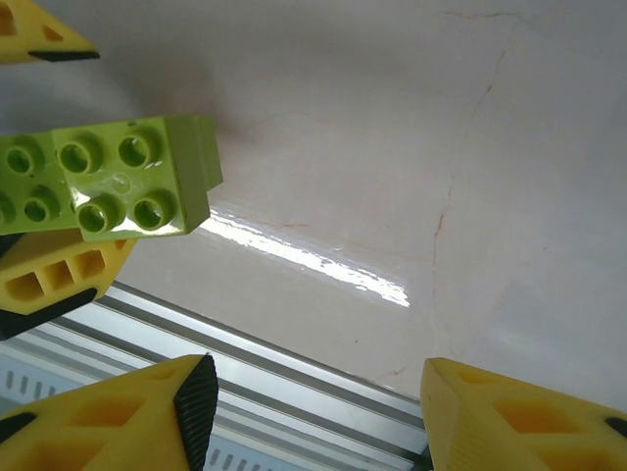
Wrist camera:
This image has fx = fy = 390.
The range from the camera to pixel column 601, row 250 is 22 cm.
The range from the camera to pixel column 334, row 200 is 23 cm.
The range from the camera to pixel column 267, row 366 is 27 cm.
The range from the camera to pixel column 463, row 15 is 19 cm.
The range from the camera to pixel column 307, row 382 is 27 cm.
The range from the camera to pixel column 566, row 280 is 23 cm.
